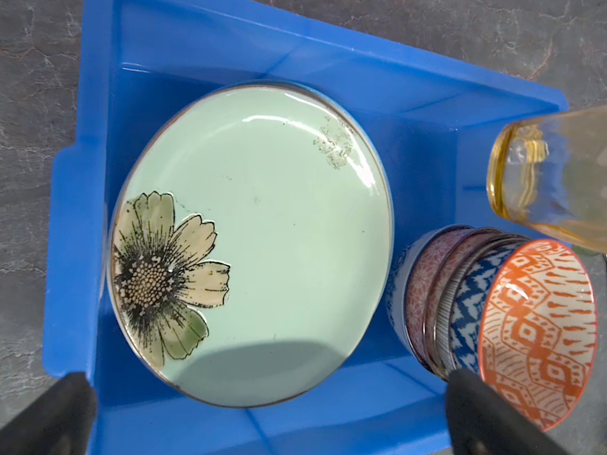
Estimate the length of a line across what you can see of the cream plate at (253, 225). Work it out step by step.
True span ≈ 19.5 cm
Opposite edges: (239, 406), (262, 85)
Span in pixels = √((262 − 239)² + (406 − 85)²) = 322 px
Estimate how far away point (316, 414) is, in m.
0.243
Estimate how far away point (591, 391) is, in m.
0.498
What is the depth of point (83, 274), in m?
0.150
